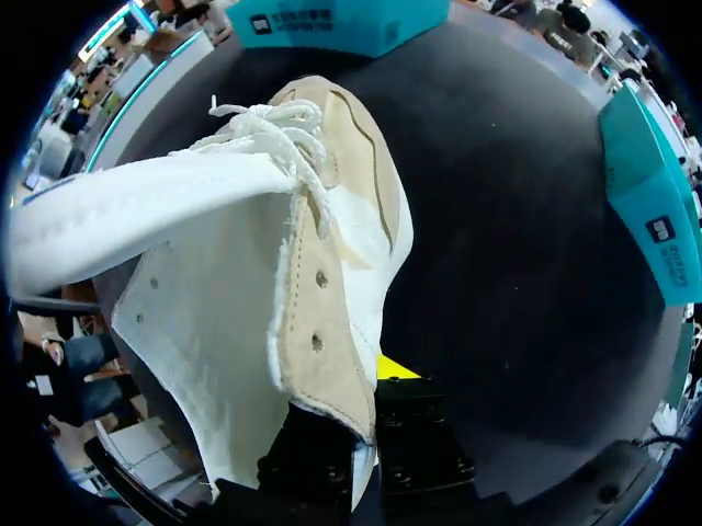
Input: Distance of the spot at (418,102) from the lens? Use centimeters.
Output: Somewhere near 22.3 centimeters.
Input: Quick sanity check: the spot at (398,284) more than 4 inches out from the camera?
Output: Yes
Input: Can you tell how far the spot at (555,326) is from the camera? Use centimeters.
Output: Maybe 17.9 centimeters.
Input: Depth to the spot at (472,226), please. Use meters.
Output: That's 0.199 meters.
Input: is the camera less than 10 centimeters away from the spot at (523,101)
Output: No
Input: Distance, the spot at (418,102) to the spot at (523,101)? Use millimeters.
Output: The distance is about 184 millimeters.
